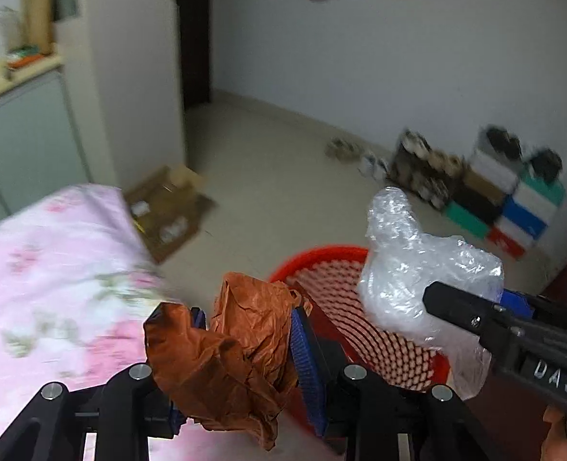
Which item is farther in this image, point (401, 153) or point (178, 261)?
point (401, 153)

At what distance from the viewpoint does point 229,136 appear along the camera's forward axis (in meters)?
1.82

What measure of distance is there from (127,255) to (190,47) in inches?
82.30

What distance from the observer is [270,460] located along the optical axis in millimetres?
151

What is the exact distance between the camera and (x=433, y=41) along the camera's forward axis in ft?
4.01

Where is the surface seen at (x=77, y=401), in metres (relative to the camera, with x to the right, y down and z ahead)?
(-0.053, 0.045, 0.055)

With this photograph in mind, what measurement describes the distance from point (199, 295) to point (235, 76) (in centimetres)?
176.8

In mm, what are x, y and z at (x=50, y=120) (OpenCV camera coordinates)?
(-802, -411, 757)

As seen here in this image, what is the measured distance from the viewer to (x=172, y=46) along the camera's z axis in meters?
0.80

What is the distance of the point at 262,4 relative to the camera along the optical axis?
1558 mm

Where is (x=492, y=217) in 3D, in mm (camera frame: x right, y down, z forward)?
(1186, -90, 1372)

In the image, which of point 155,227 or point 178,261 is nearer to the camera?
point 155,227

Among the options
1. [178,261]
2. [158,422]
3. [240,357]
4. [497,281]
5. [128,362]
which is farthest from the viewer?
[178,261]

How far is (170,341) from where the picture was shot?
0.237 ft

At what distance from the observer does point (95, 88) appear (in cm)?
65.6

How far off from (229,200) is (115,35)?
2.952 ft

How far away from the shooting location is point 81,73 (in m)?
0.65

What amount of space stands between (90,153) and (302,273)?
0.99 meters

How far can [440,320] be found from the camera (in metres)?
0.14

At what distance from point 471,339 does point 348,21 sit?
1.83 m

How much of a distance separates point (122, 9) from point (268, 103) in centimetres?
155.9

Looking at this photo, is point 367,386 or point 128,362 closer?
point 367,386

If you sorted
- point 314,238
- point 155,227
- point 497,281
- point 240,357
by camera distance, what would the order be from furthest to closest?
point 314,238 → point 155,227 → point 497,281 → point 240,357
